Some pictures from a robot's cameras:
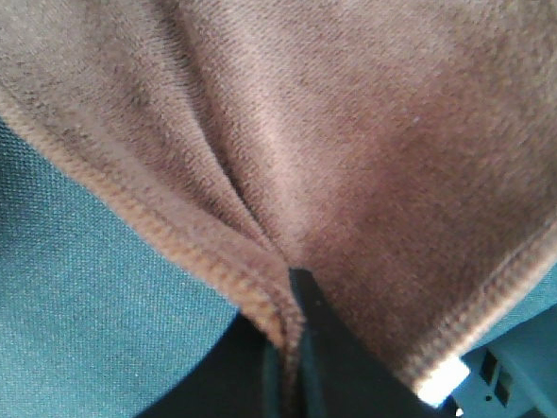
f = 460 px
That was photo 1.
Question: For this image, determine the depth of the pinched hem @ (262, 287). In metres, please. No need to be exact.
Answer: Roughly 0.10 m from the viewpoint.

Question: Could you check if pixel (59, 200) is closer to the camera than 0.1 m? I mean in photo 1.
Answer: Nope

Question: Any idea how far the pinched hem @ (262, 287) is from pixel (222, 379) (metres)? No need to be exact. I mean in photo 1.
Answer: Best guess: 0.03 m.

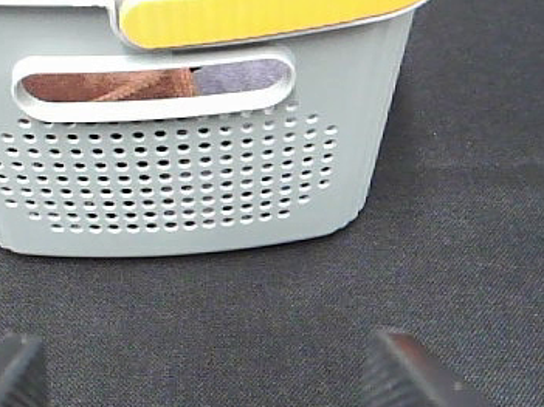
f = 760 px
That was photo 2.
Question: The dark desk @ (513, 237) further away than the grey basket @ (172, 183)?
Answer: Yep

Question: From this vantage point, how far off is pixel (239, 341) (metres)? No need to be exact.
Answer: 0.41 m or so.

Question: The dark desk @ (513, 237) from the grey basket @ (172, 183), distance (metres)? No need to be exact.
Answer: The distance is about 0.21 m.

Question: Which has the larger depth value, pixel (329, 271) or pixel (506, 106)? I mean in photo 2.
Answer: Pixel (506, 106) is the farther one.

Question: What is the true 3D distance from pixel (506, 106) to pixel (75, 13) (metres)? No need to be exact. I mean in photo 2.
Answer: That's roughly 0.33 m.

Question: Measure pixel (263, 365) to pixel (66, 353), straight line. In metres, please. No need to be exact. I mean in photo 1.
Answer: ~0.20 m

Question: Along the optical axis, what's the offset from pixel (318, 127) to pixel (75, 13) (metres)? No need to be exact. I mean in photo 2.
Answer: That's about -0.08 m.

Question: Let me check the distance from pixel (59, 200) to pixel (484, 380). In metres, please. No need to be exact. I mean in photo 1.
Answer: Best guess: 0.46 m.

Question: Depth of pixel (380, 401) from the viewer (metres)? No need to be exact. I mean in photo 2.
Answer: I'd say 0.12 m.

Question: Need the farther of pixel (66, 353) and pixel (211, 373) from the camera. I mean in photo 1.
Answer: That would be pixel (66, 353).

